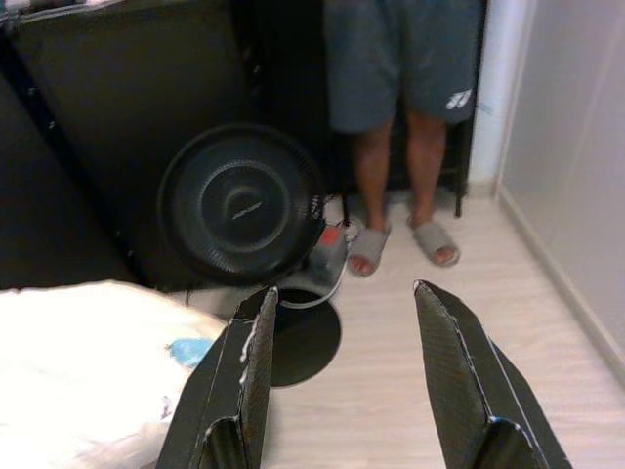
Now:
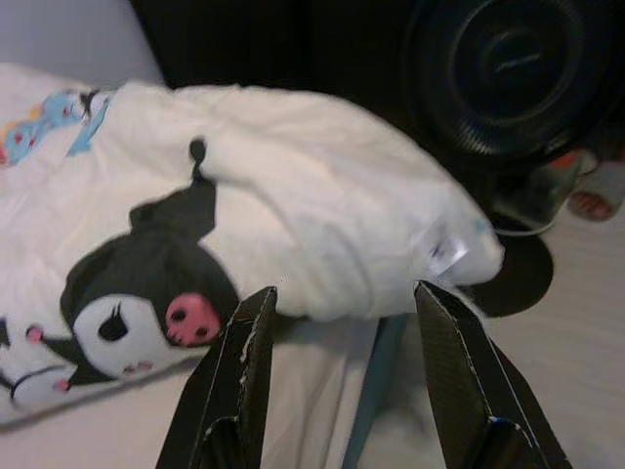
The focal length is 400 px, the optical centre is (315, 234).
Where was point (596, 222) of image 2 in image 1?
[366, 277]
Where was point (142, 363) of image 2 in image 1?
out of view
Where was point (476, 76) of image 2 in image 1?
[224, 224]
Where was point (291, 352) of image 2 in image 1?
out of view
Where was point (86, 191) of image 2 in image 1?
out of view
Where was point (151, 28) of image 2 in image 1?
out of view
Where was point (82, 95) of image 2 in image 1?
out of view
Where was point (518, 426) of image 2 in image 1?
on the gripper
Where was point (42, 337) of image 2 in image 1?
out of view
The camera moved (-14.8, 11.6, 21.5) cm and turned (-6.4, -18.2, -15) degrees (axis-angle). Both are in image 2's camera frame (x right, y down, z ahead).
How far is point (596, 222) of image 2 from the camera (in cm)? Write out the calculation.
In image 1: (366, 277)
Lens distortion: small
With the camera's turn undone = (366, 277) rotated by (6.4, 18.2, 15) degrees = (494, 265)
Disparity in x = 494 - 596 = -102 px
Pixels from centre = 494 - 315 = 179 px
Depth = (focal length · move right - pixels from centre · move ahead) / disparity = (400 · (-14.8) - 179 · 21.5) / (-102) = (-5920 - 3848.5) / (-102) = -9768.5 / (-102) = 95.8 cm
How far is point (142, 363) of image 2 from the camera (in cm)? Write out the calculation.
In image 1: out of view, so can't triangulate
Depth ≈ 29.2 cm
